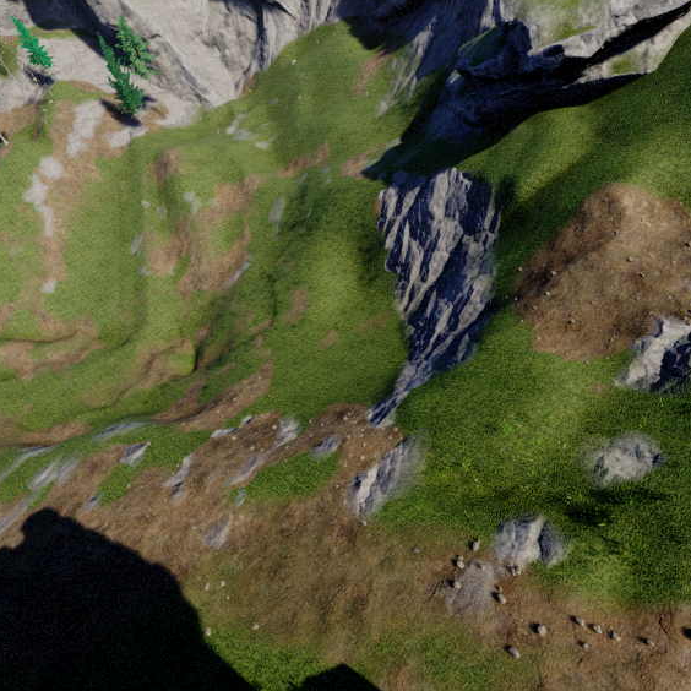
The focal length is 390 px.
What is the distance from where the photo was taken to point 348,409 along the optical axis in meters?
24.8

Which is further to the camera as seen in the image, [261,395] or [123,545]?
[261,395]

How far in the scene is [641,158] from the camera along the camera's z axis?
23068mm

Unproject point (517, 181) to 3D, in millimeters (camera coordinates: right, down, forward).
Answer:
(11511, -10951, 27374)

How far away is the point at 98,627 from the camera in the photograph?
16900mm

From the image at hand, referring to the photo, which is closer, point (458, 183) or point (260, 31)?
point (458, 183)

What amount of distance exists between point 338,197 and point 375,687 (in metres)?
38.5

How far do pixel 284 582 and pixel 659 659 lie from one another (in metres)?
12.6

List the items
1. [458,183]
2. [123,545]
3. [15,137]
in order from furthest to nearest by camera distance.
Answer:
[15,137], [458,183], [123,545]

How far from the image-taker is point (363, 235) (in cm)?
3868

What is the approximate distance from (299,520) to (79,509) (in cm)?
1457

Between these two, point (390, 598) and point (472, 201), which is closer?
point (390, 598)

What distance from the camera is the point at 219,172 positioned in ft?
170

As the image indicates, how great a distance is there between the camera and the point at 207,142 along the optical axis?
5476cm

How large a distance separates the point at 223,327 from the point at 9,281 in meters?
29.5

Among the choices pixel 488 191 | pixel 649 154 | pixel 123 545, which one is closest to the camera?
pixel 123 545

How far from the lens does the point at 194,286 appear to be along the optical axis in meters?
45.7

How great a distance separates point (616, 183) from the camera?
23.0 meters

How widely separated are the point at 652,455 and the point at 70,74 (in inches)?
3284

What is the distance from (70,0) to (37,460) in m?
72.1

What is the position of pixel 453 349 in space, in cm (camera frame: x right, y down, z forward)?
(650, 30, 2404)

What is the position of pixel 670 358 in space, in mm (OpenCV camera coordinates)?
(14033, 591, 17661)

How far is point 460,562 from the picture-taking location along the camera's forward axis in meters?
14.5
